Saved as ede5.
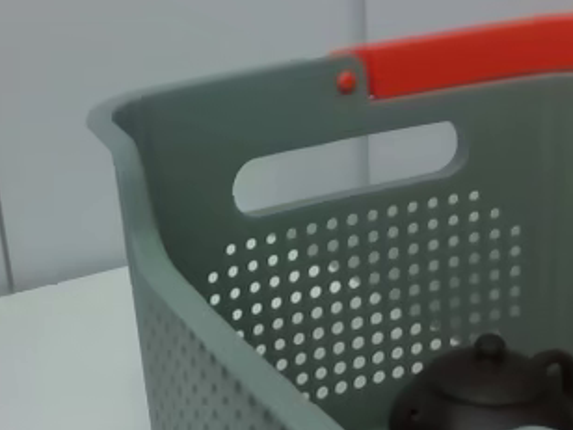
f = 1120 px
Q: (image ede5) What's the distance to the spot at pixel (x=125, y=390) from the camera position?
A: 615 millimetres
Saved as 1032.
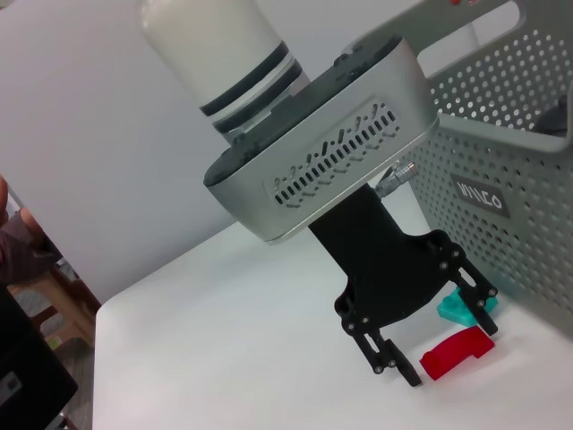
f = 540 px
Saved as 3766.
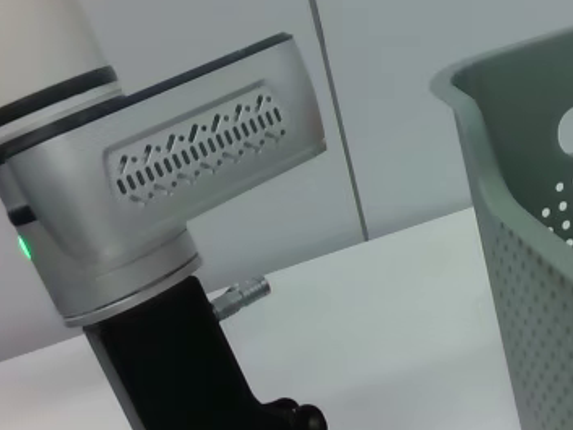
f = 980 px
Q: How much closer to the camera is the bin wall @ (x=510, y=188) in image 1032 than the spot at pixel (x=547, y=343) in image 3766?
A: 72 millimetres
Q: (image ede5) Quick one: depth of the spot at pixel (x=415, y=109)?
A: 511 millimetres
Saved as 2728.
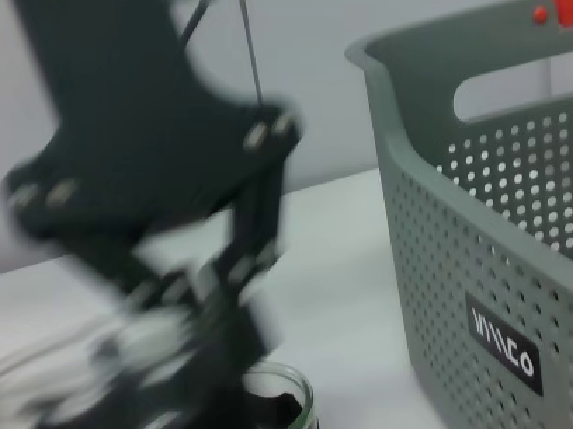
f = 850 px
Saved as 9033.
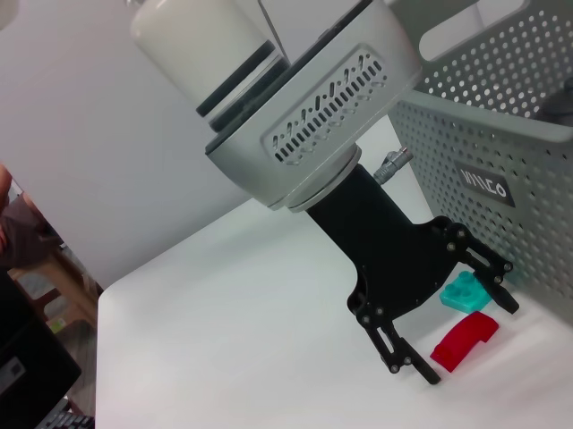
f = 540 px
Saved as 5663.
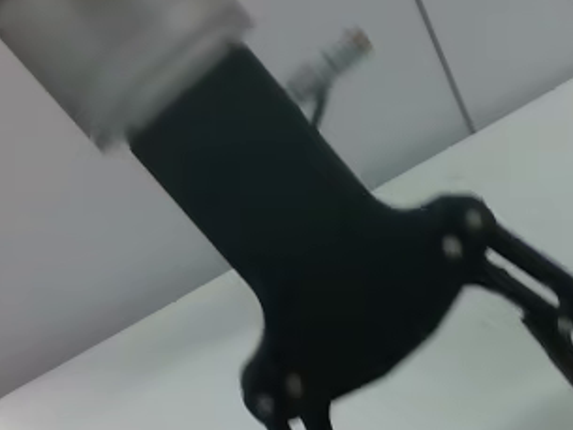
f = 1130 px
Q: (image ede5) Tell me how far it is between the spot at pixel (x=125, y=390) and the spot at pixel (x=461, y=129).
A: 234 millimetres
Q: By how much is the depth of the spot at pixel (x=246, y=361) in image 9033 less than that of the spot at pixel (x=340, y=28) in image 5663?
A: 267 millimetres
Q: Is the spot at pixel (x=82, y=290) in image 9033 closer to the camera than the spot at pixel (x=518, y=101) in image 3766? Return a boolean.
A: false
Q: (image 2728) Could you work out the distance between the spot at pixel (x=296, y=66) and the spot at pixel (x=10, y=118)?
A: 246 millimetres
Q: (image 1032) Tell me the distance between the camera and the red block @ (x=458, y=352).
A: 364 millimetres
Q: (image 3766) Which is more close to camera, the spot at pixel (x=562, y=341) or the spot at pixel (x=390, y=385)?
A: the spot at pixel (x=562, y=341)
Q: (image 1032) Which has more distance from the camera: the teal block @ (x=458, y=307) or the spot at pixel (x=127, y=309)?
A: the spot at pixel (x=127, y=309)
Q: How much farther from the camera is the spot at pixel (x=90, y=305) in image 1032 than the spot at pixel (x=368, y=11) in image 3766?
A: 1548 millimetres
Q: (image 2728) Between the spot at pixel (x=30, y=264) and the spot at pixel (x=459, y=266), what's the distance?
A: 492 millimetres
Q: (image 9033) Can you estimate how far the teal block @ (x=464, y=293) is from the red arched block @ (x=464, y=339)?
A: 46 millimetres
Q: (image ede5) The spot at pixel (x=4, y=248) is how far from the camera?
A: 741 millimetres
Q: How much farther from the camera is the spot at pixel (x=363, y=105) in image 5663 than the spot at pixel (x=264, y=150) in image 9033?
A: 492 millimetres
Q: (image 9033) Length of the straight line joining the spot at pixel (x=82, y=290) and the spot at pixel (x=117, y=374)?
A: 1764 millimetres
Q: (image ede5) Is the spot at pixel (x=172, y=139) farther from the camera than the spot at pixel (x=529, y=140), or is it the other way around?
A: the spot at pixel (x=529, y=140)
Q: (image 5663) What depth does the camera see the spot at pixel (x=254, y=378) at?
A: 383 millimetres
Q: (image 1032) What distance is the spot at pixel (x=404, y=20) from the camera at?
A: 464 millimetres
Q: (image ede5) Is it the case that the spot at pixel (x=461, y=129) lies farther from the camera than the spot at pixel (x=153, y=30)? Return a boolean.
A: false
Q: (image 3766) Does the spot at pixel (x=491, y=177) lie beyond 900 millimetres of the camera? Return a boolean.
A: false
